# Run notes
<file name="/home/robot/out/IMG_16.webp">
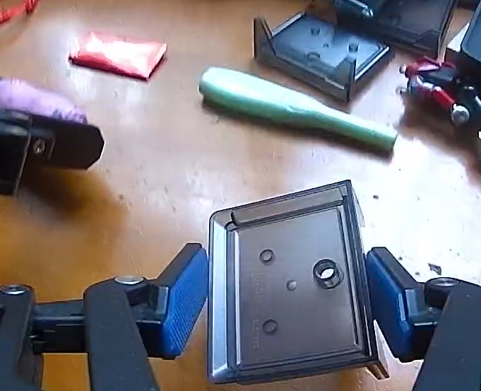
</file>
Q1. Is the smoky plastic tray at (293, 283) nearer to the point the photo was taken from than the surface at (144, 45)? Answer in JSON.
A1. {"value": true}

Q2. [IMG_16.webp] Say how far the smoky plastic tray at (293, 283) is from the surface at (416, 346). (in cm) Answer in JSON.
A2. {"value_cm": 5.3}

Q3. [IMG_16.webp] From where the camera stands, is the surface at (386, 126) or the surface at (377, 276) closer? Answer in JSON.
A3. {"value": "surface at (377, 276)"}

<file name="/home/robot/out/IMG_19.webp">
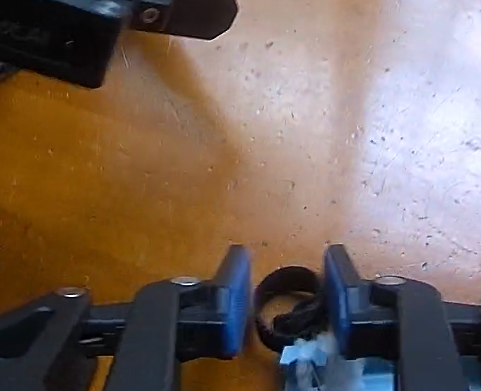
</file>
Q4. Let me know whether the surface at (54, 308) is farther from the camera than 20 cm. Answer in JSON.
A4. {"value": false}

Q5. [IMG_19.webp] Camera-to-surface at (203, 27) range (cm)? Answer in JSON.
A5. {"value_cm": 16.4}

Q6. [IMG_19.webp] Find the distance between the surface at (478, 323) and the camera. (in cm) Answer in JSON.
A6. {"value_cm": 8.8}

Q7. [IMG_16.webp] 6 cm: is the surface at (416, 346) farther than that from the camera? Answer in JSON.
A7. {"value": true}

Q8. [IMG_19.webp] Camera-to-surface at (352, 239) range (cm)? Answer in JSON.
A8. {"value_cm": 18.2}

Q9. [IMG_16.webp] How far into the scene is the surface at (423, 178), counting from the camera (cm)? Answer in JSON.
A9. {"value_cm": 22.1}

